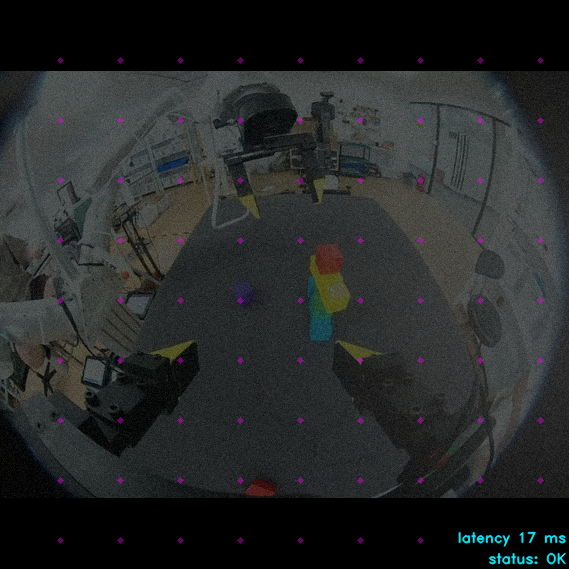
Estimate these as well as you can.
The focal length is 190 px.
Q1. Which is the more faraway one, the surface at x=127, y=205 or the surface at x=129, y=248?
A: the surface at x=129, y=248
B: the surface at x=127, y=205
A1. A: the surface at x=129, y=248

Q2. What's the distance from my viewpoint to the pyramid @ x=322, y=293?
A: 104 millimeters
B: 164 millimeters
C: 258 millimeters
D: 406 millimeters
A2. C: 258 millimeters

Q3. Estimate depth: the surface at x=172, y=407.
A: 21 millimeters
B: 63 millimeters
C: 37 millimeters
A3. B: 63 millimeters

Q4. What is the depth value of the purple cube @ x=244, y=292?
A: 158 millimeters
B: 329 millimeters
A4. B: 329 millimeters

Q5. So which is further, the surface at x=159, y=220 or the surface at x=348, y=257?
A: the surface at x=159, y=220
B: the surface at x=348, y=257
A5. A: the surface at x=159, y=220

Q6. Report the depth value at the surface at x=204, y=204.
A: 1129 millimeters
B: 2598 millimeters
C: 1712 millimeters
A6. B: 2598 millimeters

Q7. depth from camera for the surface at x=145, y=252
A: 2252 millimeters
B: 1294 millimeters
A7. B: 1294 millimeters

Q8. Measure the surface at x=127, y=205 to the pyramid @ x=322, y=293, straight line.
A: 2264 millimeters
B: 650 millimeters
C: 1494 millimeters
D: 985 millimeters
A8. C: 1494 millimeters

